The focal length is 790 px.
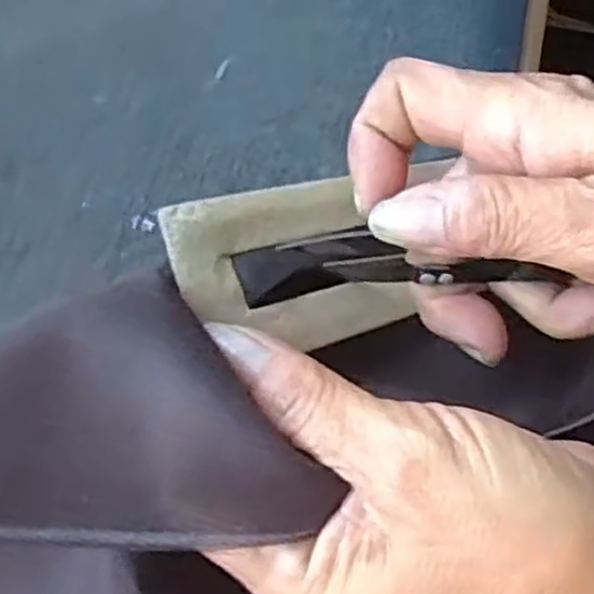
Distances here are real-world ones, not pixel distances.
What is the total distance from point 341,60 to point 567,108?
5.00 inches

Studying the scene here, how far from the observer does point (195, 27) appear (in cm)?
28.5

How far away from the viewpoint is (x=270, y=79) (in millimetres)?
280

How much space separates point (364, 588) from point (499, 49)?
0.190 m

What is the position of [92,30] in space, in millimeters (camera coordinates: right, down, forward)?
(-71, -94, 291)

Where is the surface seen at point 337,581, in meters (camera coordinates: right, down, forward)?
(0.009, 0.059, 0.165)

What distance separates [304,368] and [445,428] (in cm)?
3.3

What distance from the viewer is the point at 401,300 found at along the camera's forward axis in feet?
0.701

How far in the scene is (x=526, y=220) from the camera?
6.77 inches

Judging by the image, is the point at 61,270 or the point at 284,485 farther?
the point at 61,270

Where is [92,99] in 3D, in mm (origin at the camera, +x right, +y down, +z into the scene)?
(-70, -69, 287)

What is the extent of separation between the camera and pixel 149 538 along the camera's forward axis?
158mm

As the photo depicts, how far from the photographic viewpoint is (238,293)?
0.617 feet

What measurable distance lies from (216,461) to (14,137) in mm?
173

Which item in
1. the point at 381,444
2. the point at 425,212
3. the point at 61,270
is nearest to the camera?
the point at 381,444

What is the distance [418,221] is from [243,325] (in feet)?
0.154

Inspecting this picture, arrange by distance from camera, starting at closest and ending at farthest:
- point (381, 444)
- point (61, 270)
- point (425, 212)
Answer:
point (381, 444), point (425, 212), point (61, 270)

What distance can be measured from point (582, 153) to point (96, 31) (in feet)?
0.624

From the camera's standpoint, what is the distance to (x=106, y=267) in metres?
0.271

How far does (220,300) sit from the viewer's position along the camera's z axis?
18.5cm

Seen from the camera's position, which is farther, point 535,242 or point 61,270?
point 61,270

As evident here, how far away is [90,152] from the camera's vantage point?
28.3 cm

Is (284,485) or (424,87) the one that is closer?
(284,485)
